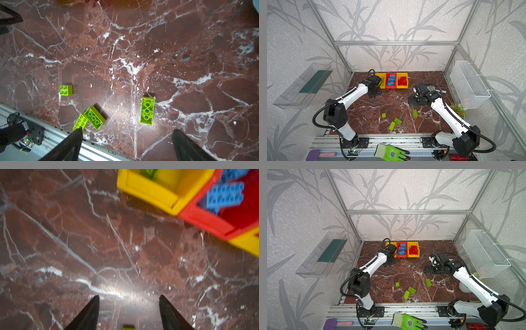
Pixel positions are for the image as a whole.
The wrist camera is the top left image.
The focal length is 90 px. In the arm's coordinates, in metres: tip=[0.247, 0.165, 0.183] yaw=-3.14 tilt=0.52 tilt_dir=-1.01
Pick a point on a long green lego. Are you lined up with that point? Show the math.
Long green lego: at (147, 110)
Spot straight below the gripper: (141, 99)
Error right in the picture: about 0.014 m
Error up in the picture: about -0.030 m
Picture right, in the arm's axes = (cos(yaw), sin(yaw)) = (cos(-3.14), sin(-3.14)) = (-1.000, -0.002)
Picture up, in the arm's axes = (-sin(yaw), cos(yaw)) = (0.002, -1.000)
Move = error right * picture right + error up * picture up = 0.014 * (-1.000, -0.002) + (-0.030) * (0.002, -1.000) = (-0.014, 0.030) m
Goal = tip + move = (0.247, 0.165) + (-0.014, 0.030) = (0.233, 0.195) m
Distance to move = sqrt((-0.014)^2 + 0.030^2) = 0.033 m
Lined up (within 0.02 m)? 0.033 >= 0.02, so no
